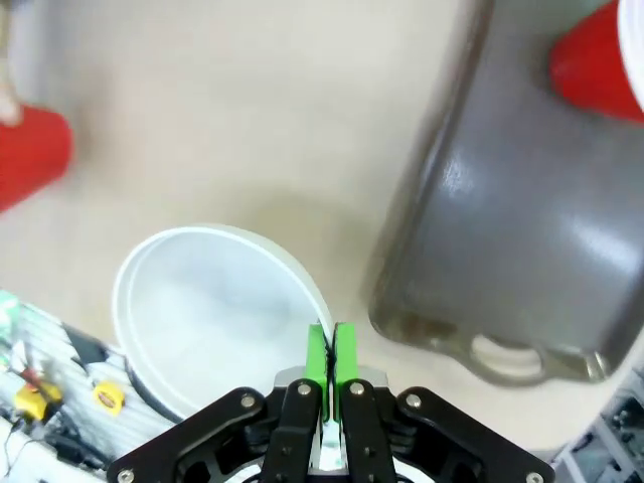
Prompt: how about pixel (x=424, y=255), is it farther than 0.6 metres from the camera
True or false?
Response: False.

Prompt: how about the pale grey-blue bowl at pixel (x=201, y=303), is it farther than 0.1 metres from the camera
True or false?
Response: True.

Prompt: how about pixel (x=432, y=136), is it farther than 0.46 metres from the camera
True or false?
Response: False.

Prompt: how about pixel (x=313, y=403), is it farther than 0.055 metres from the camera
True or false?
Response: True.

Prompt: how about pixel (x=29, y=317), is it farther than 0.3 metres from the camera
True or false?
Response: True.

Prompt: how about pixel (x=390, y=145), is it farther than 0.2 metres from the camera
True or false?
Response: True.

